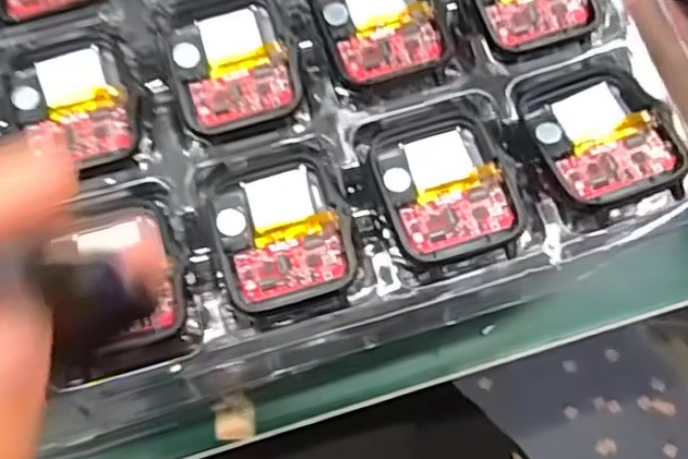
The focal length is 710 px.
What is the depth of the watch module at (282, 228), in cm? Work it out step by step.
Edges: (264, 169), (302, 303)
Real size ≈ 3.9 cm
Size in pixels = √((302 - 264)² + (303 - 169)²) = 139 px
Distance = focal length × real size / size in pixels = 710 × 3.9 / 139 = 19.9 cm
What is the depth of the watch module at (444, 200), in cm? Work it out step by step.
Edges: (422, 124), (472, 256)
Real size ≈ 4.1 cm
Size in pixels = √((472 - 422)² + (256 - 124)²) = 141 px
Distance = focal length × real size / size in pixels = 710 × 4.1 / 141 = 20.6 cm
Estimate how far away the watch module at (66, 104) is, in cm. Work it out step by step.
Edges: (56, 46), (94, 171)
Real size ≈ 4.0 cm
Size in pixels = √((94 - 56)² + (171 - 46)²) = 131 px
Distance = focal length × real size / size in pixels = 710 × 4.0 / 131 = 21.7 cm
